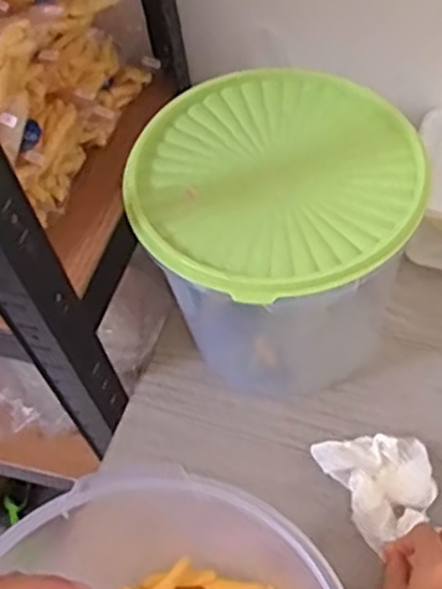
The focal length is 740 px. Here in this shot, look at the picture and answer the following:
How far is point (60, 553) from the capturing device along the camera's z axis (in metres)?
0.640

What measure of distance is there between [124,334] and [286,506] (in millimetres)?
405

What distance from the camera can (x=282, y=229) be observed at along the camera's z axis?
1.615 feet

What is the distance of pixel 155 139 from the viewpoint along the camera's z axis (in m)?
0.550

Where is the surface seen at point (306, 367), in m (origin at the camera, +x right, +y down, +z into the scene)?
(0.073, 0.062, 0.625)

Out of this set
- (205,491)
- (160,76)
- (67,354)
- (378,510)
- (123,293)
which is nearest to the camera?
(205,491)

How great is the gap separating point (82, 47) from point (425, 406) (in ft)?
1.386

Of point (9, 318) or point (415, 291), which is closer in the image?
point (9, 318)

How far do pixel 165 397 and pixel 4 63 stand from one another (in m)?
0.288

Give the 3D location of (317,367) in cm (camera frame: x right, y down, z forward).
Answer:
(8.2, 6.2, 62.4)

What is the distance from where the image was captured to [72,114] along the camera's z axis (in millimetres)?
624

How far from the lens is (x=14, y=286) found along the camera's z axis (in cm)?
52.7

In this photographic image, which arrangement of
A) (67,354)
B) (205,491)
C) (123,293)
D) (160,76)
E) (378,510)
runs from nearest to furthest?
(205,491) → (378,510) → (67,354) → (160,76) → (123,293)

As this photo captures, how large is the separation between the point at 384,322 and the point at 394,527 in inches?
7.05

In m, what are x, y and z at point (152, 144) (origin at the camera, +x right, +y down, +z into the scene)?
(-0.050, -0.110, 0.546)

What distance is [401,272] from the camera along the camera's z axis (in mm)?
675

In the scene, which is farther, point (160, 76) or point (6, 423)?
point (6, 423)

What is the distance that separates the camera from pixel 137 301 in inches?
35.79

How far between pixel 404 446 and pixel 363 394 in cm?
6.2

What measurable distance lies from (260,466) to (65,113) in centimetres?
33.2

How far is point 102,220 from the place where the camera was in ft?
2.041

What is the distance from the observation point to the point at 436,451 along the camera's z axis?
0.573 m

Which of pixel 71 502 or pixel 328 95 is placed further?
pixel 328 95
